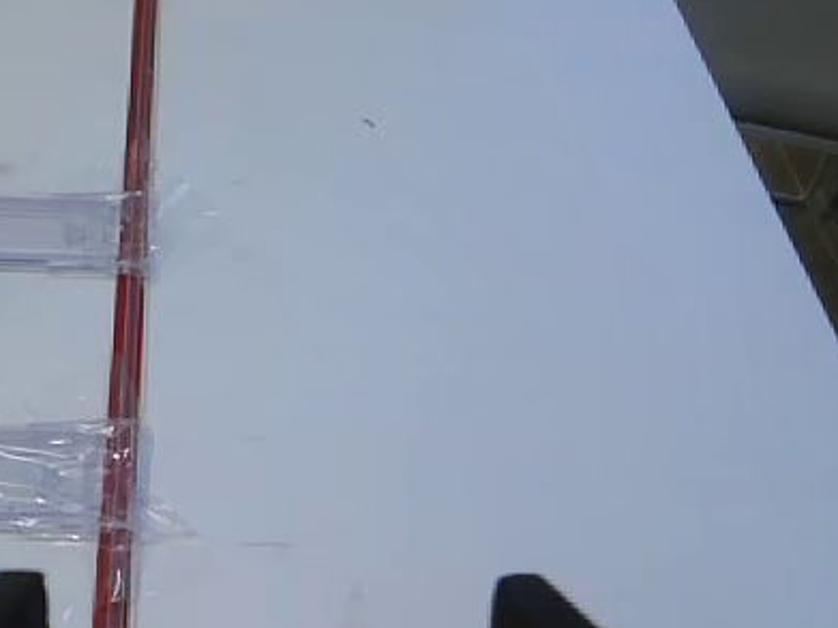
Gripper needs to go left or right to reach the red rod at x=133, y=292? Left
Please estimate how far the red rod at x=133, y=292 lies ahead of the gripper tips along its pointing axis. 24 cm
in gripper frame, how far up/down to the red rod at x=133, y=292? Down by 4 cm
